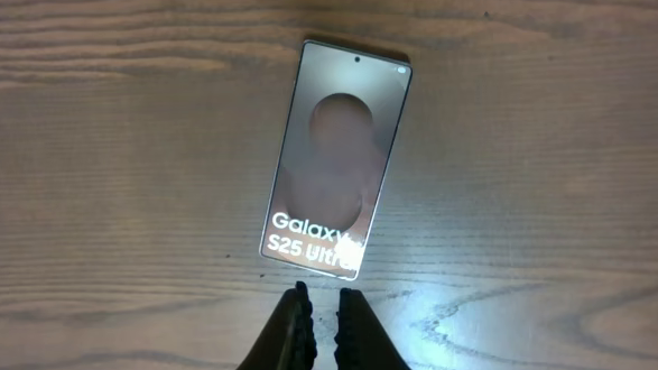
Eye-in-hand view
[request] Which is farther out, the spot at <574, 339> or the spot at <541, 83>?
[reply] The spot at <574, 339> is farther.
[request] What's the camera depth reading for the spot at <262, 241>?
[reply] Roughly 28.0 centimeters from the viewpoint.
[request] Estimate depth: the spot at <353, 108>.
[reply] Estimated at 25.2 centimeters.
